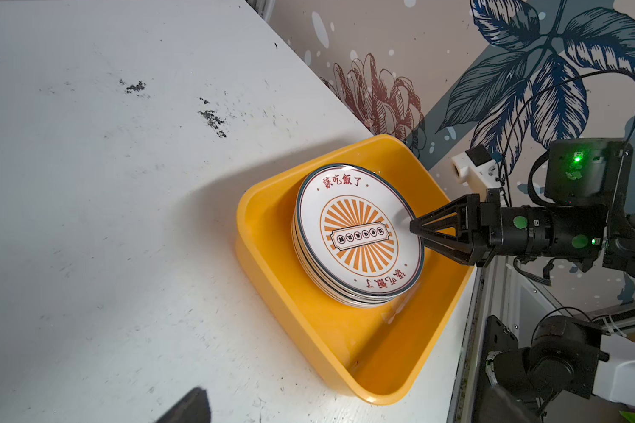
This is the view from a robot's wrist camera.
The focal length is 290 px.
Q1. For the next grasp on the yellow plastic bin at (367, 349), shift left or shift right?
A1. right

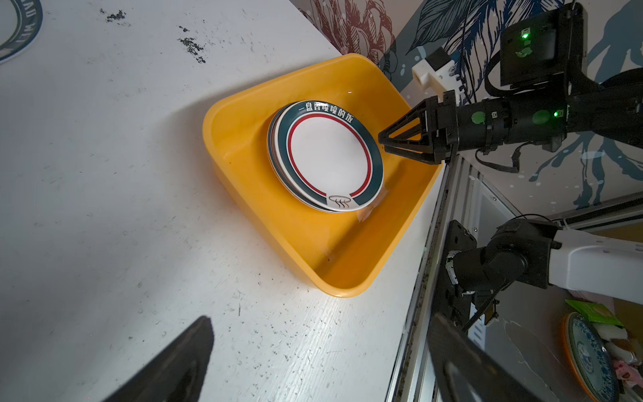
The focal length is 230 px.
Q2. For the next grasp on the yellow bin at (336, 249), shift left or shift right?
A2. right

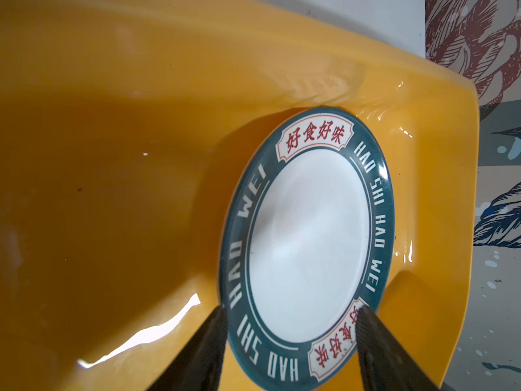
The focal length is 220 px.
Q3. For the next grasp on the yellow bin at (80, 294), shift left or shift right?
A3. left

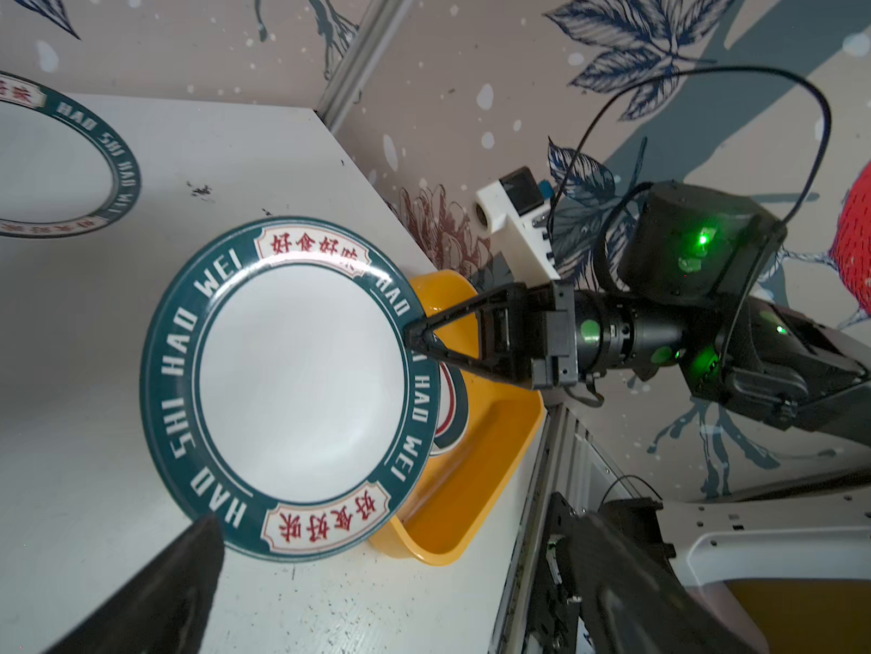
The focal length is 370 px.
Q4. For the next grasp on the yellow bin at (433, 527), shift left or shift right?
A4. right

